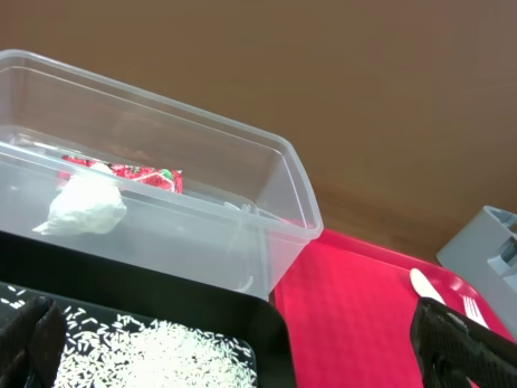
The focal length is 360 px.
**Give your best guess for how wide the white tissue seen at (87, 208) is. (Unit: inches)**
Approximately 2.1 inches

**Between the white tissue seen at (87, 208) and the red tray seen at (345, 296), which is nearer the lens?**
The white tissue

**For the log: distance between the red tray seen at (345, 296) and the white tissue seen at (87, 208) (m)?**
Approximately 0.278 metres

